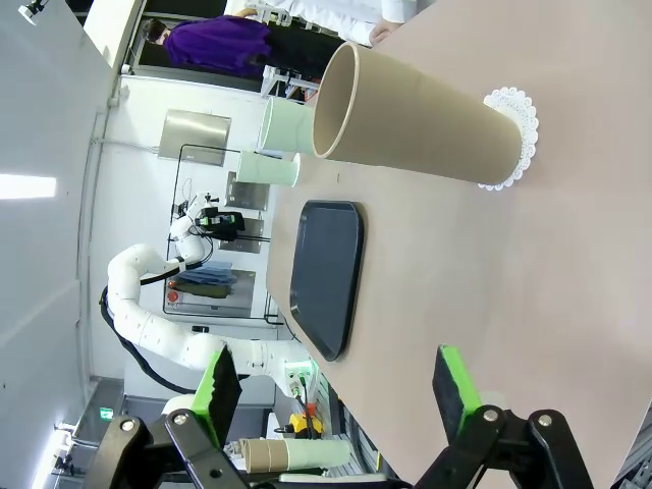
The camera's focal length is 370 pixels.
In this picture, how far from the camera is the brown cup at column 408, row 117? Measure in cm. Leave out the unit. 22.2
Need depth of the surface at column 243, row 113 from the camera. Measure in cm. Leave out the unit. 419.8
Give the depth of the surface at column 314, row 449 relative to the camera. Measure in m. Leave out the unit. 0.794
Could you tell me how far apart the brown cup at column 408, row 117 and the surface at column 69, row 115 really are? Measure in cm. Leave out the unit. 363.8
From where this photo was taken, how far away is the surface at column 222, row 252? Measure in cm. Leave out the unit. 424.5
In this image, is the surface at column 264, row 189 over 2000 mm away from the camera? yes
